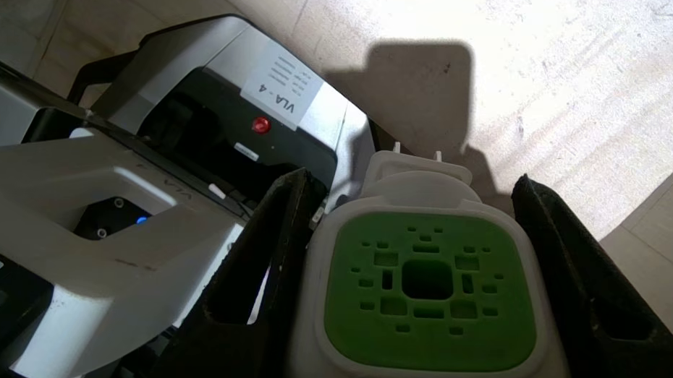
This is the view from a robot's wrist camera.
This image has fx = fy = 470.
measured distance the spot at pixel (492, 51) to the spot at pixel (637, 67) (cm):
6.6
sensor-to-spot at pixel (492, 51) distance (cm):
21.3
spatial distance the spot at pixel (577, 33) to the spot at pixel (666, 1) (cm):
4.0
the spot at pixel (577, 33) depth (cm):
20.6
the spot at pixel (580, 84) to the spot at pixel (465, 74) straight line (cm):
5.3
